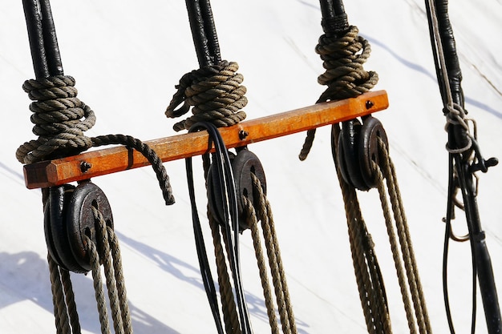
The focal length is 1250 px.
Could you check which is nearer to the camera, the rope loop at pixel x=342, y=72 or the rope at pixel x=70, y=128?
the rope
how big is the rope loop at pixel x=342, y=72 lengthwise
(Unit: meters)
0.326 meters
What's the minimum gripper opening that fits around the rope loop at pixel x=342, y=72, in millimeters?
157 millimeters
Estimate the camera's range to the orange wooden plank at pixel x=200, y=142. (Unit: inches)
102.6 inches
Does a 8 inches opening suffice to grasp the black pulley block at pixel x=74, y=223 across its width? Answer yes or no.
yes
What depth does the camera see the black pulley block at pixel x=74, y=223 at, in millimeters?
2417 millimeters
